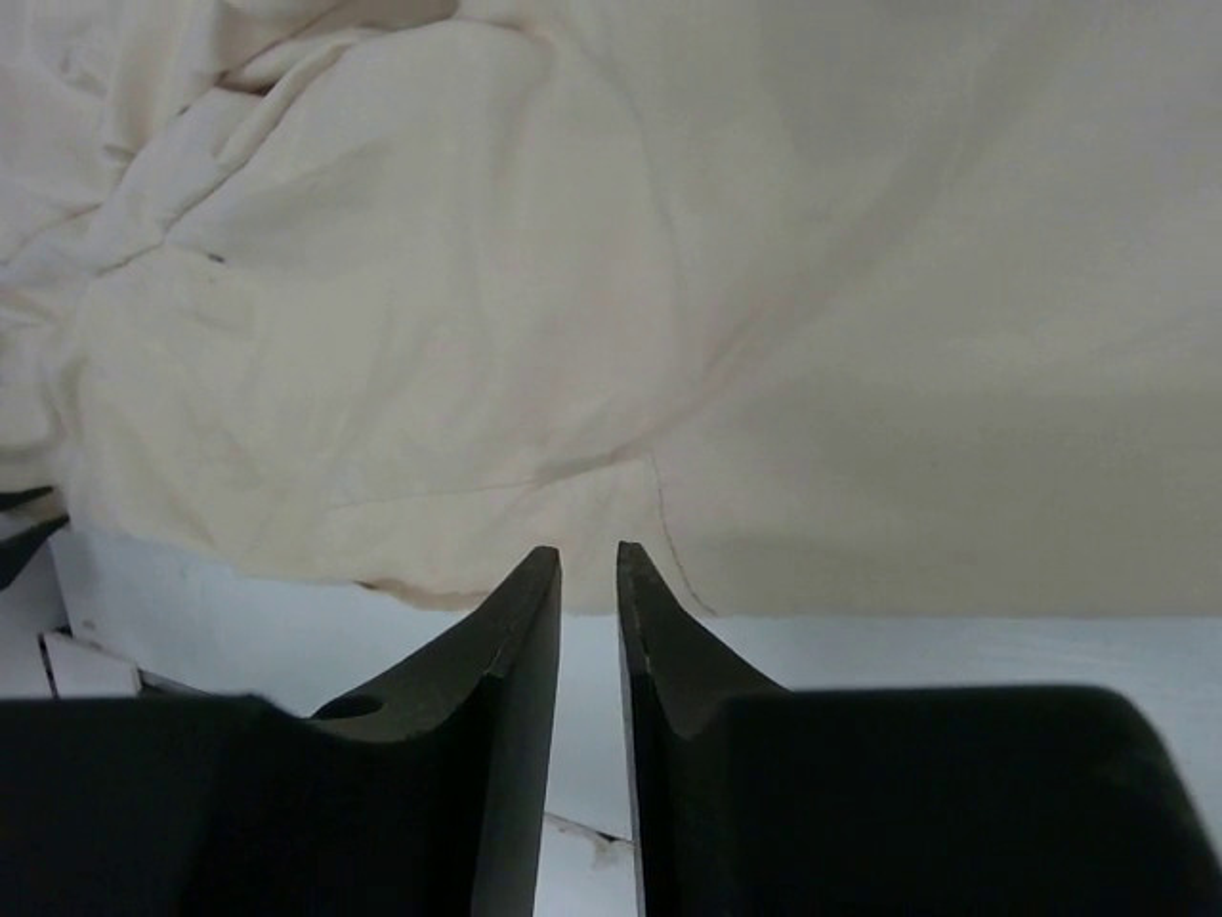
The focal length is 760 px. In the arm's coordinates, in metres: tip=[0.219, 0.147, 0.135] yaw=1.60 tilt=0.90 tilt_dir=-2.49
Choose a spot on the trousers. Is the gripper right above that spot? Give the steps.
Trousers: pixel (669, 249)
Where the gripper would land: (803, 471)
Gap right in the image ~ -0.046 m
Gap up in the image ~ 0.069 m
Image right, in the arm's axes = (cos(yaw), sin(yaw)) = (cos(1.60), sin(1.60)) = (-0.029, 1.000)
Image up, in the arm's axes = (-sin(yaw), cos(yaw)) = (-1.000, -0.029)
Move = gap right * image right + gap up * image up = -0.046 * (-0.029, 1.000) + 0.069 * (-1.000, -0.029) = (-0.068, -0.048) m
Goal = tip + move = (0.219, 0.147) + (-0.068, -0.048) = (0.151, 0.099) m
Length of the move = sqrt((-0.068)**2 + (-0.048)**2) = 0.083 m
Lined up (within 0.02 m)? 0.083 >= 0.02, so no
